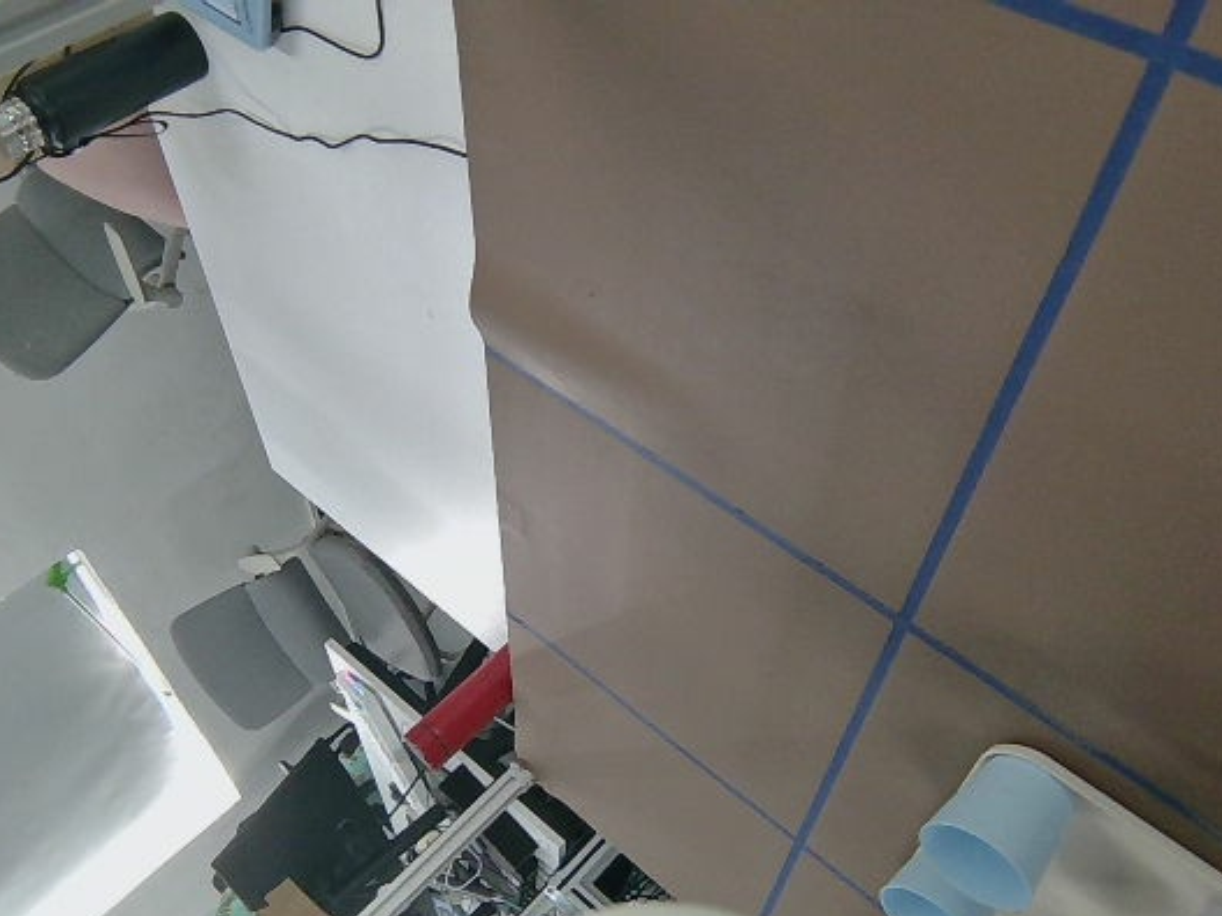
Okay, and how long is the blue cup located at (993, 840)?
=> I'd put the blue cup located at (993, 840) at 3.8 inches.
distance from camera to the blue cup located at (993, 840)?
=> Looks like 26.1 inches.
